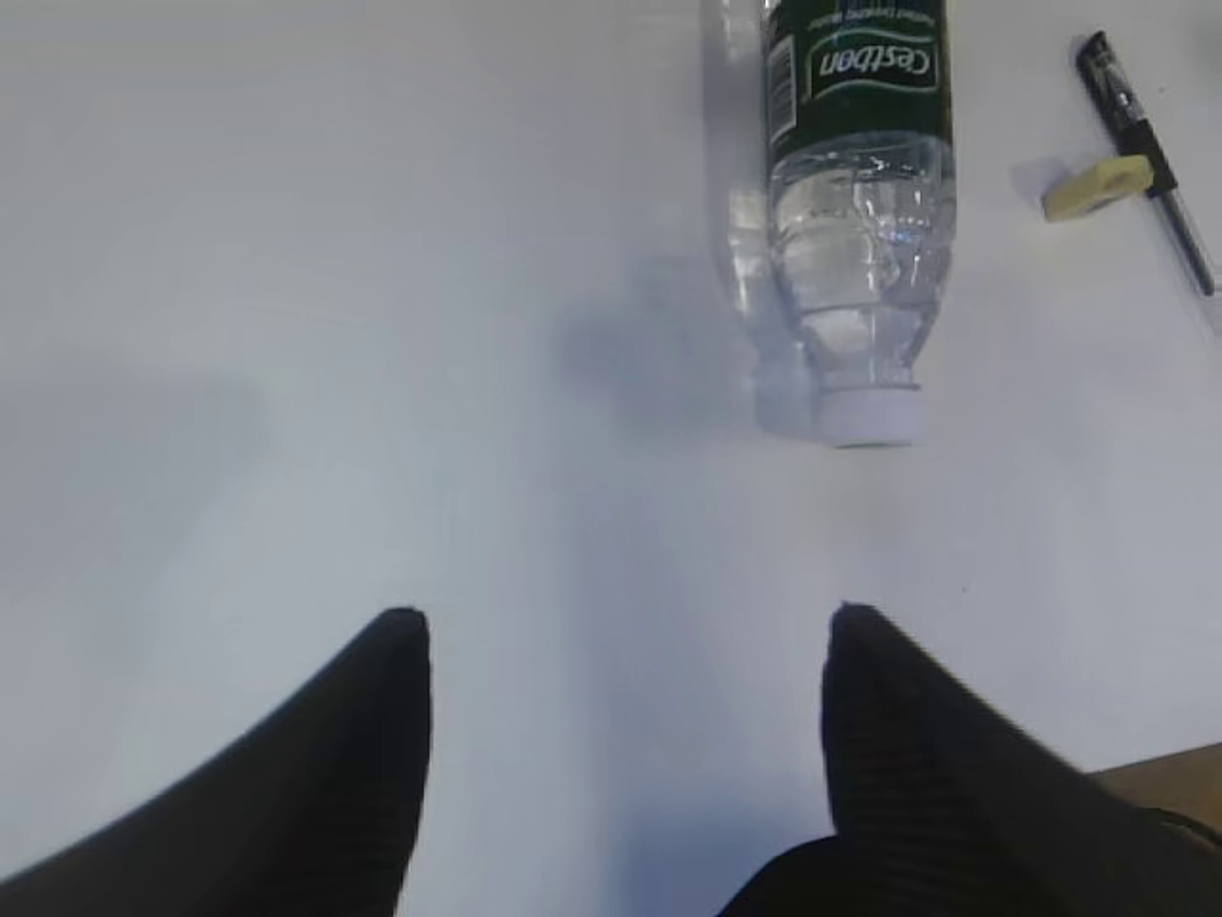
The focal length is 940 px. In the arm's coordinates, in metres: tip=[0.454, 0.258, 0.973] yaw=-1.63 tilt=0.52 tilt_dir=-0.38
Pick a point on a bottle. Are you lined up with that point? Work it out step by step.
Bottle: pixel (860, 67)
Going straight down, the gripper lands at: (513, 590)
Gap right in the image ≈ 0.101 m
Gap up in the image ≈ 0.166 m
Image right, in the arm's axes = (cos(yaw), sin(yaw)) = (cos(-1.63), sin(-1.63)) = (-0.059, -0.998)
Image up, in the arm's axes = (-sin(yaw), cos(yaw)) = (0.998, -0.059)
Move = gap right × image right + gap up × image up = 0.101 × (-0.059, -0.998) + 0.166 × (0.998, -0.059) = (0.160, -0.111) m
Target = tip + move = (0.454, 0.258) + (0.160, -0.111) = (0.614, 0.147) m
Distance to move = √(0.160² + (-0.111)²) = 0.195 m
Lined up (within 0.02 m)? 0.195 ≥ 0.02, so no
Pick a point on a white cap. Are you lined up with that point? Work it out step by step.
White cap: pixel (860, 419)
Going straight down, the gripper lands at: (513, 590)
Gap right in the image ≈ 0.108 m
Gap up in the image ≈ 0.057 m
Image right, in the arm's axes = (cos(yaw), sin(yaw)) = (cos(-1.63), sin(-1.63)) = (-0.059, -0.998)
Image up, in the arm's axes = (-sin(yaw), cos(yaw)) = (0.998, -0.059)
Move = gap right × image right + gap up × image up = 0.108 × (-0.059, -0.998) + 0.057 × (0.998, -0.059) = (0.051, -0.111) m
Target = tip + move = (0.454, 0.258) + (0.051, -0.111) = (0.505, 0.147) m
Distance to move = √(0.051² + (-0.111)²) = 0.122 m
Lined up (within 0.02 m)? 0.122 ≥ 0.02, so no
